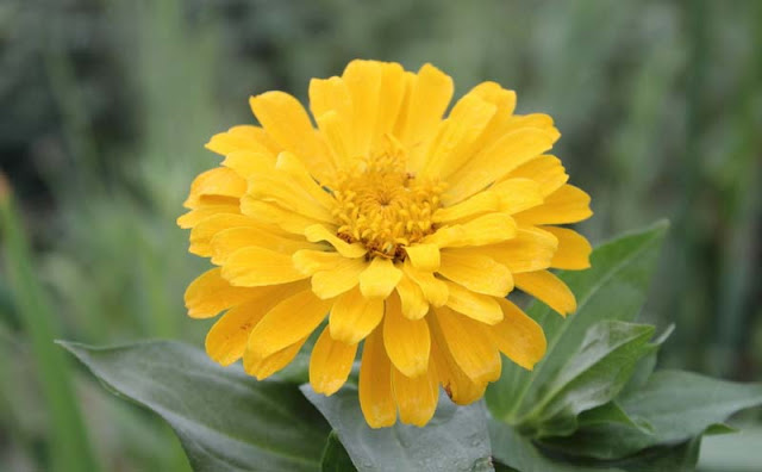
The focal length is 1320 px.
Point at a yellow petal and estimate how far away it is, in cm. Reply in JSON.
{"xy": [498, 162], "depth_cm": 23.6}
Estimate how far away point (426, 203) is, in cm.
24.7
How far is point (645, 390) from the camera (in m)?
0.24
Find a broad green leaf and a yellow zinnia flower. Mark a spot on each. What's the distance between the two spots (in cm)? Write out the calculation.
Broad green leaf: pixel (594, 306), depth ≈ 24.9 cm
Yellow zinnia flower: pixel (386, 236), depth ≈ 23.8 cm
Gap in the image plane ≈ 4.1 cm
Depth gap = 24.9 - 23.8 = 1.1 cm
Distance = sqrt(gap in the image plane^2 + depth gap^2) = sqrt(4.1^2 + 1.1^2) = 4.2 cm
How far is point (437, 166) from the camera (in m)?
0.25
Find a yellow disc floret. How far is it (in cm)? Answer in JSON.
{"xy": [385, 205], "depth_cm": 24.7}
